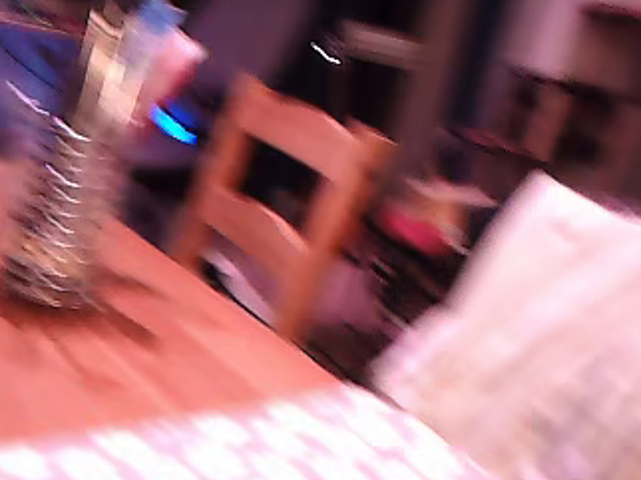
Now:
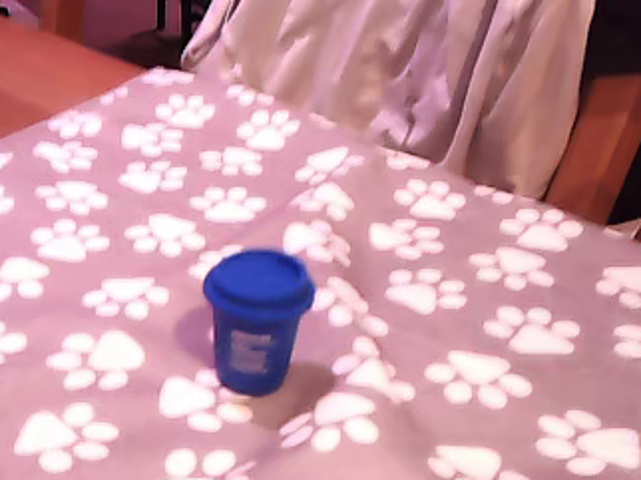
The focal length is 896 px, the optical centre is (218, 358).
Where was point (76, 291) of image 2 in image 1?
out of view
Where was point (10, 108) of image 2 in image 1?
[246, 393]
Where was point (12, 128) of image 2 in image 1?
[245, 409]
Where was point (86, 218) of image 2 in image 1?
out of view
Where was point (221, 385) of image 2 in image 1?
out of view
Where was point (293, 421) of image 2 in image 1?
out of view
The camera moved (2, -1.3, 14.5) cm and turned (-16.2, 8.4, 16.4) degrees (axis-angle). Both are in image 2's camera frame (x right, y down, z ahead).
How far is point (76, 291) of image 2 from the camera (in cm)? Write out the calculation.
Match in image 1: out of view, so can't triangulate
Estimated depth: about 34.8 cm
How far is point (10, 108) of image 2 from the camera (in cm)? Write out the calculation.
Match in image 1: (246, 393)
Lens distortion: small
Without the rotation = (246, 393) rotated by (16.2, -8.4, -16.4) degrees = (86, 147)
Parallax in x = 86 - 10 = 76 px
Pixels from centre = 86 - 218 = -132 px
Depth = (focal length * move right - pixels from centre * move ahead) / parallax = (896 * 2 - (-132) * 14.5) / 76 = (1792 - (-1914)) / 76 = 3706 / 76 = 48.8 cm
